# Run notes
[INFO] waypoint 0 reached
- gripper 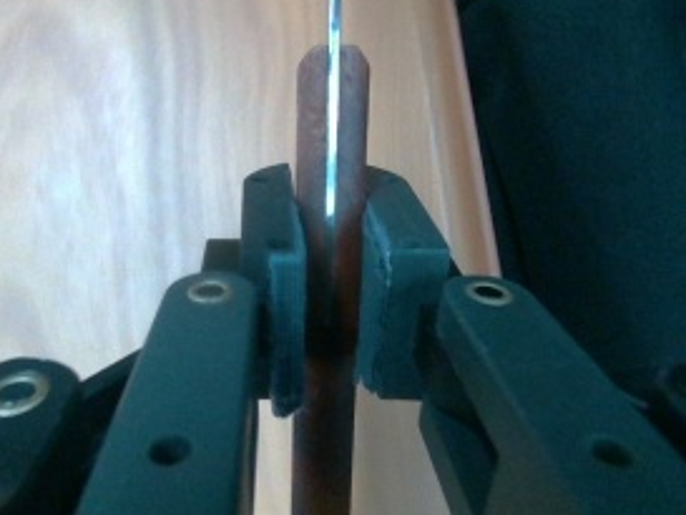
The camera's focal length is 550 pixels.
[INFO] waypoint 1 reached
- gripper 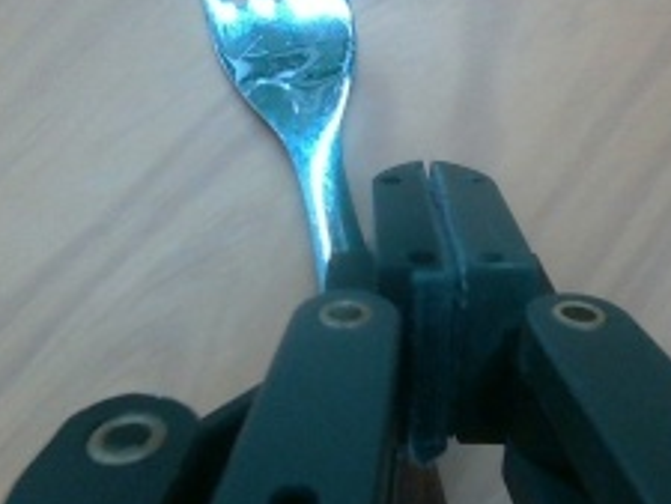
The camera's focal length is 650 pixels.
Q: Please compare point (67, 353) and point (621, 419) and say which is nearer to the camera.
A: Point (621, 419)
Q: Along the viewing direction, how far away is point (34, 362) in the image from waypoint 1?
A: 10.7 centimetres
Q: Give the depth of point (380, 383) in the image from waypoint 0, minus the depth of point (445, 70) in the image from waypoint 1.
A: -2.2 centimetres
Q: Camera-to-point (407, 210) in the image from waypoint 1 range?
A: 9.3 centimetres
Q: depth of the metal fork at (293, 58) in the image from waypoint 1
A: 11.1 centimetres
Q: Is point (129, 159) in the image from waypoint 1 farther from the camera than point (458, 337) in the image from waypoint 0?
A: Yes
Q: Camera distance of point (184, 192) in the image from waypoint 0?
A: 16.3 centimetres
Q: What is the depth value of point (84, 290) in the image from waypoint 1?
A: 10.8 centimetres
